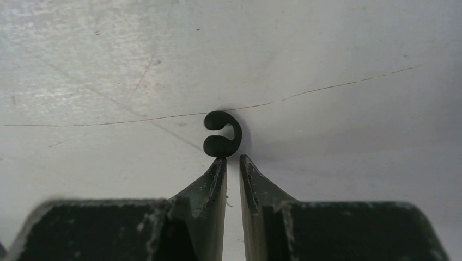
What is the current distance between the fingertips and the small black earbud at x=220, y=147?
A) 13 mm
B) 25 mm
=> A) 13 mm
